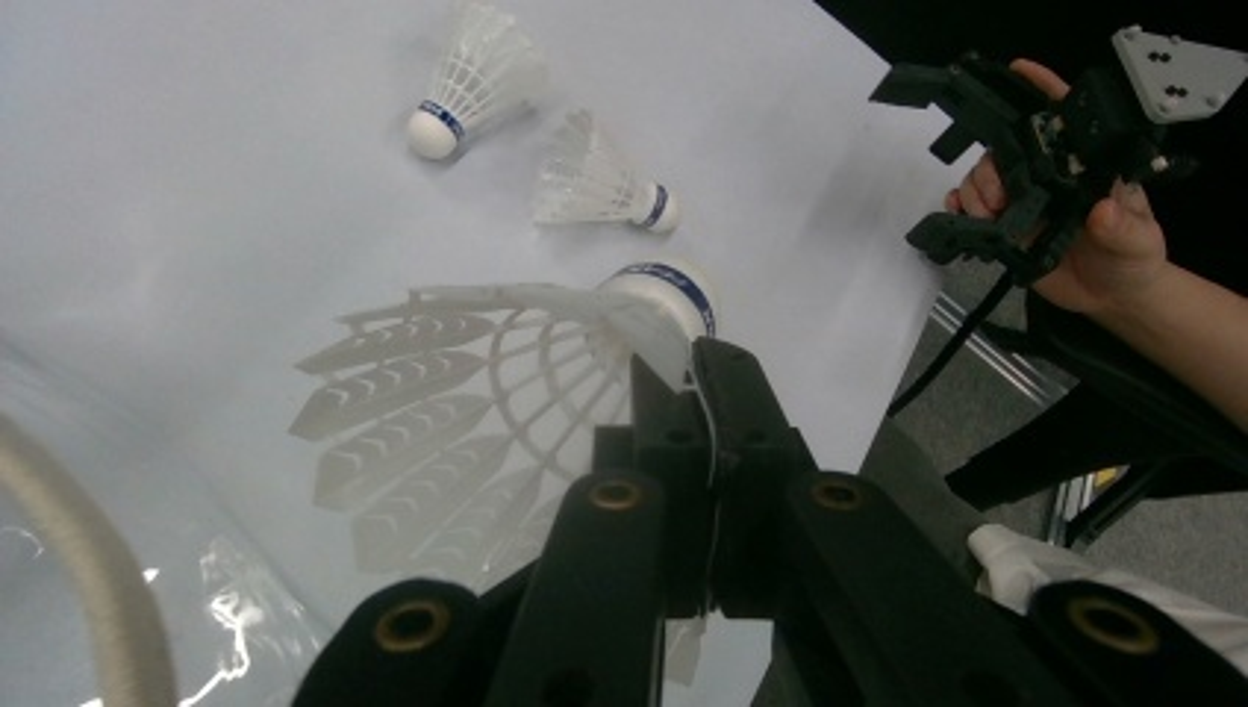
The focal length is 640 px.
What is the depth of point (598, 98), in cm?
40.2
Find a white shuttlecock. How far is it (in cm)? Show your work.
Location: (493, 66)
Opposite edges: (436, 72), (520, 107)
Size in the image = sqrt((520 - 436)**2 + (107 - 72)**2) = 91 px
Physical size ~ 4.8 cm
Depth = focal length * physical size / size in the image = 640 * 4.8 / 91 = 33.8 cm
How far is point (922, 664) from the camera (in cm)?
4.8
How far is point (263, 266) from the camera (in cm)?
29.3
